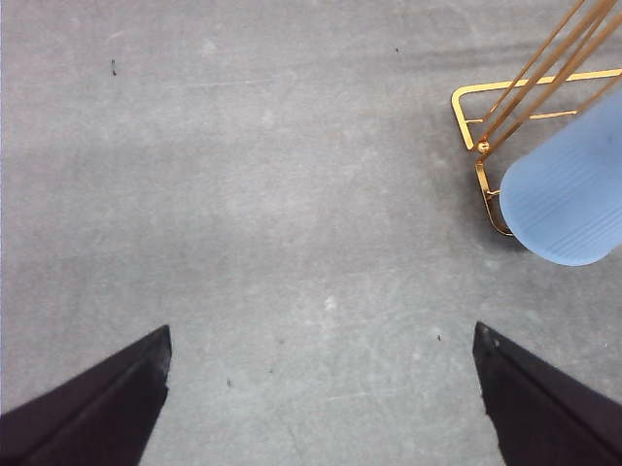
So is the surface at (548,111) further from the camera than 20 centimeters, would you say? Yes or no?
yes
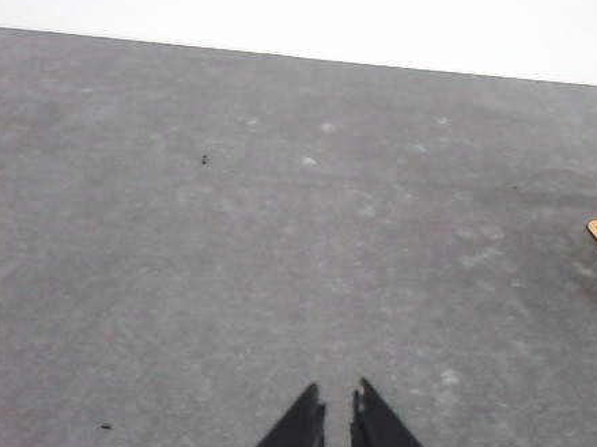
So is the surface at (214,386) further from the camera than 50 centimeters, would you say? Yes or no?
no
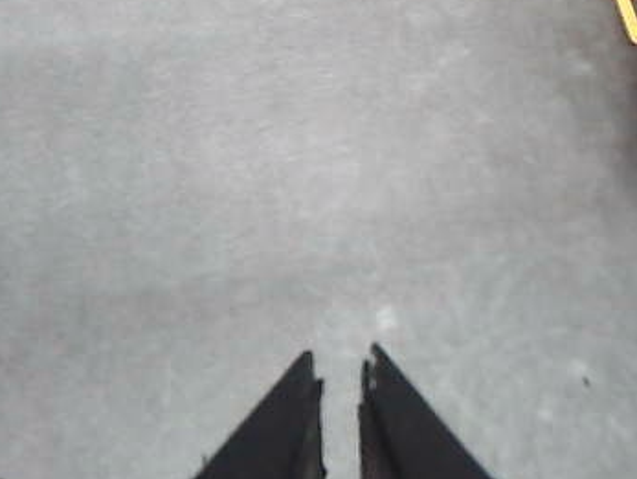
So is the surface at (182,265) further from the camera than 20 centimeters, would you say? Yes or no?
yes
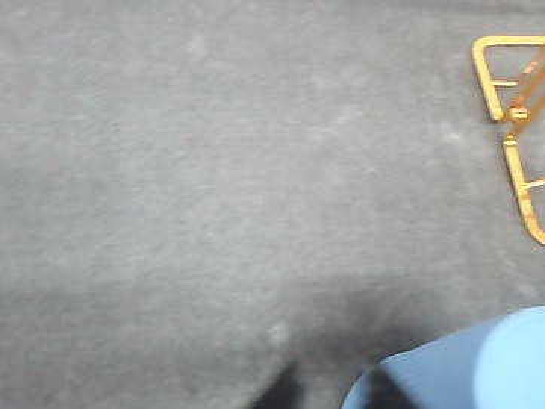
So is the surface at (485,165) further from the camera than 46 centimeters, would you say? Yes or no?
no
